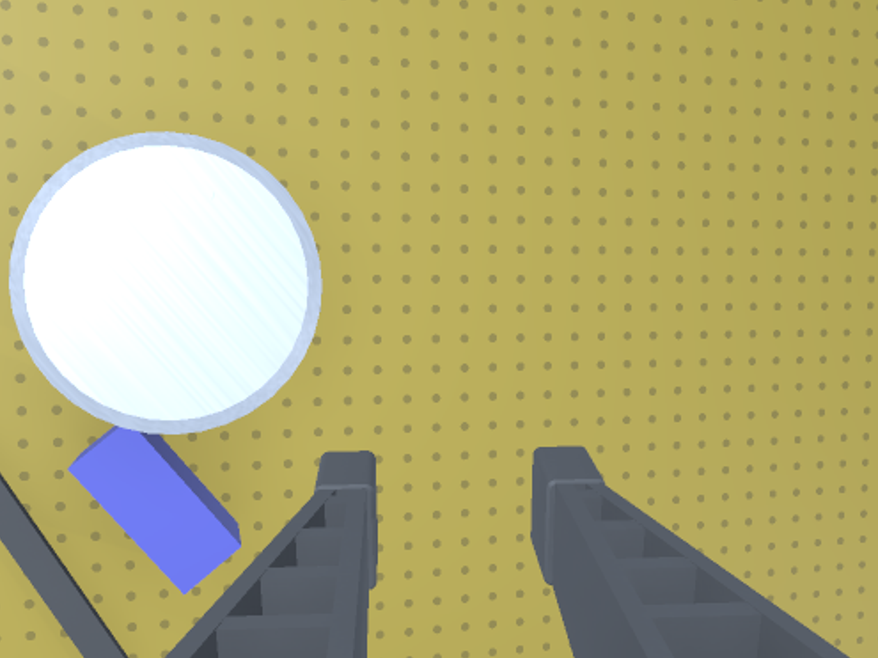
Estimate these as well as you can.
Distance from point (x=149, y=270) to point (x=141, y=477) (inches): 4
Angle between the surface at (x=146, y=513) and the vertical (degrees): 90
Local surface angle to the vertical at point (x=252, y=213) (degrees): 90
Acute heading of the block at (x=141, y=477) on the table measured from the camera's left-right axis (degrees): 51
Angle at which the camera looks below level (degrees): 75
